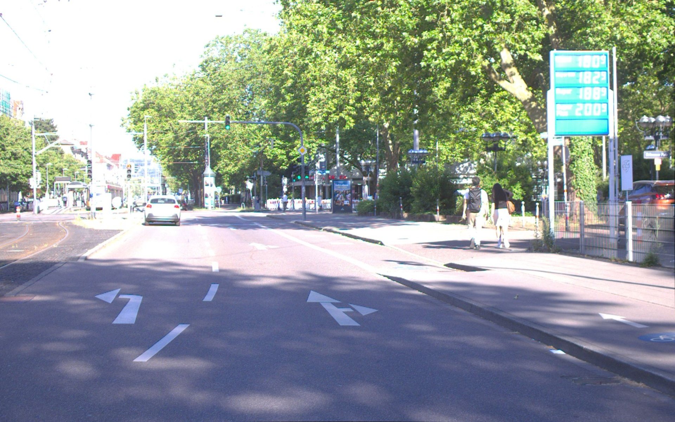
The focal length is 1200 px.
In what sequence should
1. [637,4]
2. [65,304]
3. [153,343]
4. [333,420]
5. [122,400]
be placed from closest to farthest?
[333,420], [122,400], [153,343], [65,304], [637,4]

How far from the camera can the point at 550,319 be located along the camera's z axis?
1313 cm

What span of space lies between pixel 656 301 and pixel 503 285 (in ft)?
10.0

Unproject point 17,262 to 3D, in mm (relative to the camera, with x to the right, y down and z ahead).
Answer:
(-5951, 1046, 22567)

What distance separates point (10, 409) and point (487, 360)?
4.52 meters

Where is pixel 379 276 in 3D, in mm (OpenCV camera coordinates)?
(763, 1176, 20523)

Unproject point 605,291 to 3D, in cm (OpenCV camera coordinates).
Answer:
(355, 110, 1581)

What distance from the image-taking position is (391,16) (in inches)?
1612

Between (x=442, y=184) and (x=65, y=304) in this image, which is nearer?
(x=65, y=304)

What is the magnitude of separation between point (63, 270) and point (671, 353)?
41.6ft

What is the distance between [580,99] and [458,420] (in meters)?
19.4

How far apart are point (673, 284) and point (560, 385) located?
7.42 m

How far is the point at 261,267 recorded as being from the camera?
22342 millimetres

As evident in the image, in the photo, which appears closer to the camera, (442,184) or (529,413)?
(529,413)

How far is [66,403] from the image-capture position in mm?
8170

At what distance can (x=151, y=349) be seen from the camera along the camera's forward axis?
432 inches

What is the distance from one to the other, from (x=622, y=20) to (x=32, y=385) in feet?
105

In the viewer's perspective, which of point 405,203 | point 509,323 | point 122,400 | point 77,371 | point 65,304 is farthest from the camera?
point 405,203

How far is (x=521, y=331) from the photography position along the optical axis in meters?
13.1

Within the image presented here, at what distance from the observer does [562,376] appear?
10001mm

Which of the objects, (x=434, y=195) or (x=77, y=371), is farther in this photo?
(x=434, y=195)

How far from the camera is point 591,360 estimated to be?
1102cm

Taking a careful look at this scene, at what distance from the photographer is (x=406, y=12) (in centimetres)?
4102
